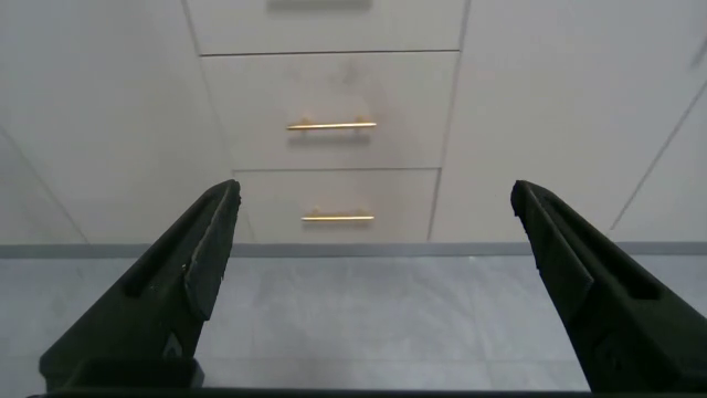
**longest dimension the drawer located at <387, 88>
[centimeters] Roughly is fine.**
40 centimeters

